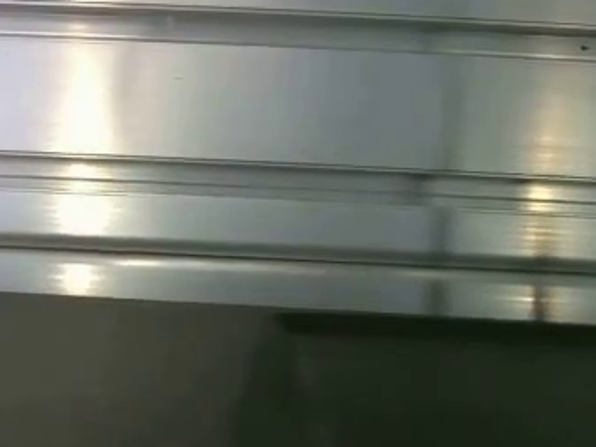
Input: Measure how far point x=213, y=60 and point x=6, y=64 are from each other. Measure in m. Format: JSON
Output: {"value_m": 0.062}
Input: Checking: how far is point x=402, y=18 from my camera right now (m)? Format: JSON
Output: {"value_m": 0.206}
Input: Find the depth of point x=6, y=64. Measure in m. Format: JSON
Output: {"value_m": 0.210}
Input: Work out how far point x=453, y=202 is from the camera's viewpoint. Measure in m. Format: JSON
Output: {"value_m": 0.228}
Input: Under 0.1 m from the camera, point x=213, y=60? Format: JSON
Output: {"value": false}
Input: How far off is point x=151, y=154 from whoever took this picture (m)? Format: JSON
Output: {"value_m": 0.220}
Input: I want to know how far point x=531, y=294 is from the camera. Measure in m. Format: JSON
Output: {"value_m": 0.216}
